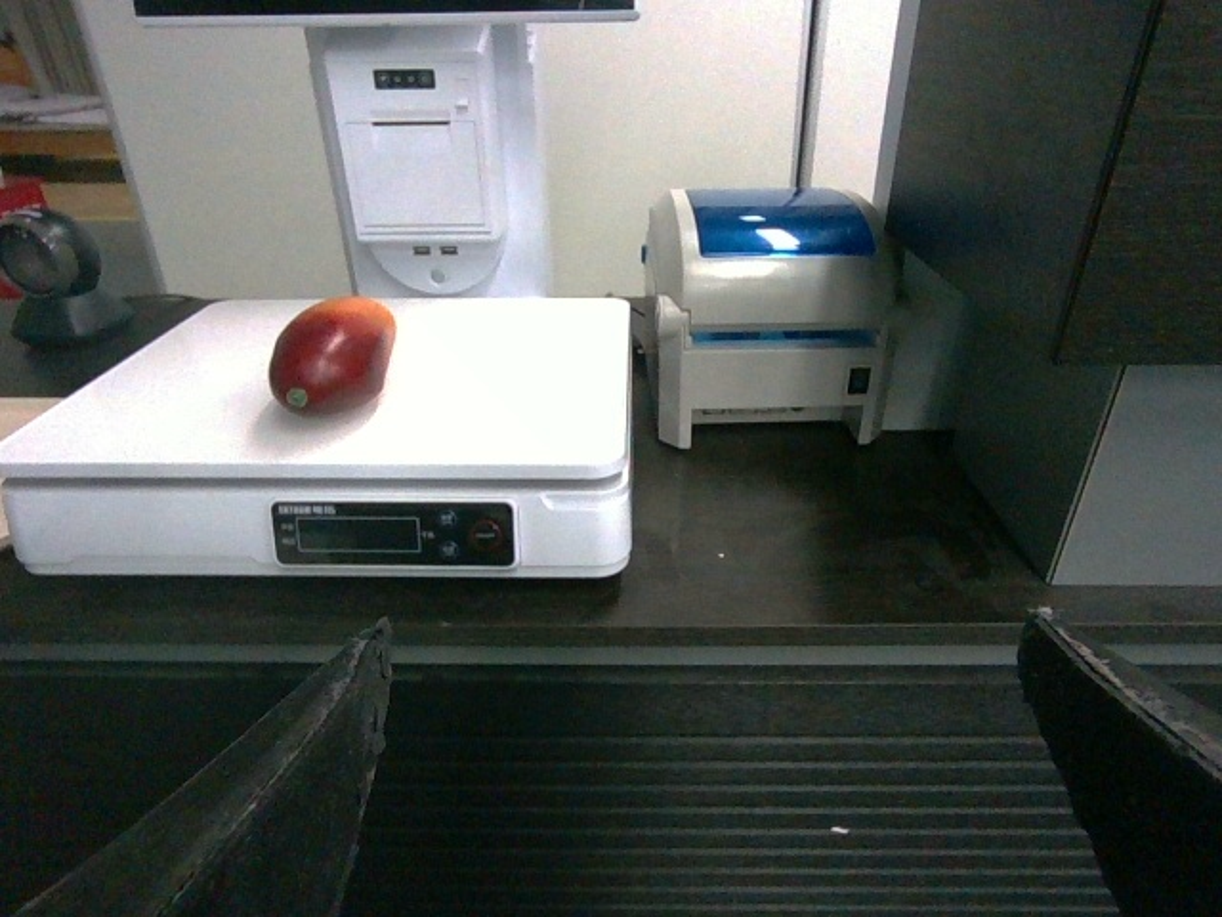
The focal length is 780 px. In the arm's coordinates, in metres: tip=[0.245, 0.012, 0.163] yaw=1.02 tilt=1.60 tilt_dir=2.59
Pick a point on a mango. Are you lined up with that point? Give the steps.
Mango: at (329, 352)
Where the gripper would land if lowered straight down: below the image
Gap right in the image ≈ -0.172 m
Gap up in the image ≈ 0.318 m
Image right, in the arm's axes = (cos(yaw), sin(yaw)) = (cos(1.02), sin(1.02)) = (0.523, 0.852)
Image up, in the arm's axes = (-sin(yaw), cos(yaw)) = (-0.852, 0.523)
Move = gap right × image right + gap up × image up = -0.172 × (0.523, 0.852) + 0.318 × (-0.852, 0.523) = (-0.361, 0.020) m
New position = tip + move = (0.245, 0.012) + (-0.361, 0.020) = (-0.116, 0.032) m
Length of the move = √((-0.361)² + 0.020²) = 0.362 m
Lined up (within 0.02 m)? 0.362 ≥ 0.02, so no
